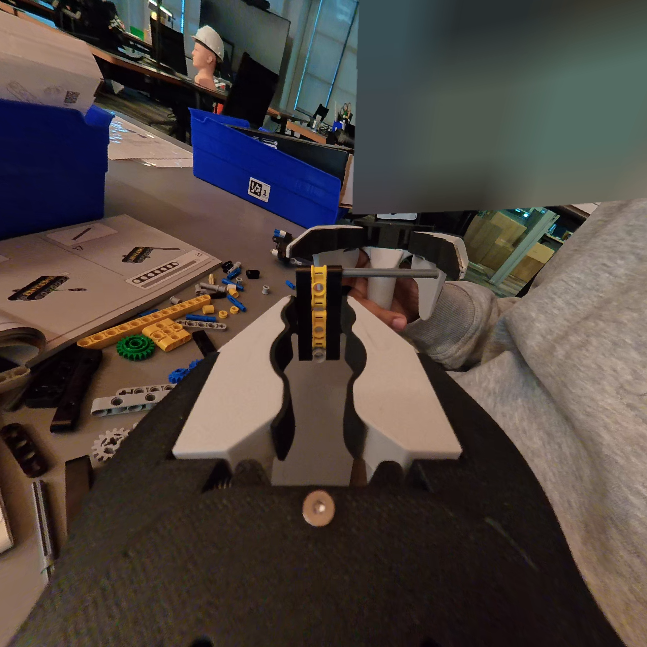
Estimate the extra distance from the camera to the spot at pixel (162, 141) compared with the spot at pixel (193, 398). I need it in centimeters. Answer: It's 53.3 centimetres deeper.
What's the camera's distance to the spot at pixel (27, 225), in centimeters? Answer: Depth: 23.6 centimetres.
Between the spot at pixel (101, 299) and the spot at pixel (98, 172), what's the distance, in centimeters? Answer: They're about 15.2 centimetres apart.
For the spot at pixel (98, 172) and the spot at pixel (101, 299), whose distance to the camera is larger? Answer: The spot at pixel (98, 172).
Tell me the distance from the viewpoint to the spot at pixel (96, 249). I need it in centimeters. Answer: Roughly 25.2 centimetres from the viewpoint.
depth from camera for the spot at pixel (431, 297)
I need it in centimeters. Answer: The spot at pixel (431, 297) sits about 18.5 centimetres away.
